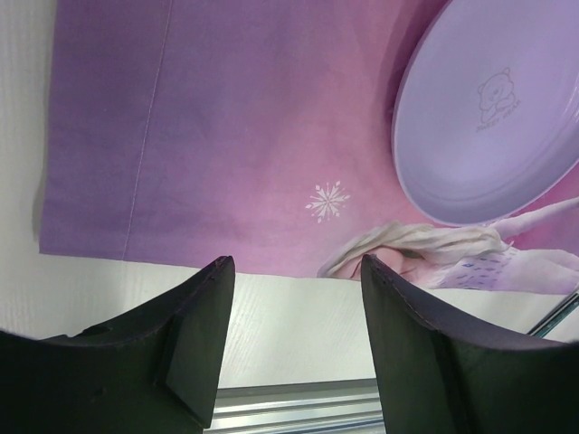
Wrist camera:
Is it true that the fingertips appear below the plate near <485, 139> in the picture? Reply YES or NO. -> YES.
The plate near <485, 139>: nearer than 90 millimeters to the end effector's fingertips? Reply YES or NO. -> NO.
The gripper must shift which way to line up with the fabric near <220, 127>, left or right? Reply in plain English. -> Hmm, left.
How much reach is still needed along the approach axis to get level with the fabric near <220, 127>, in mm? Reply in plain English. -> 98 millimeters forward.
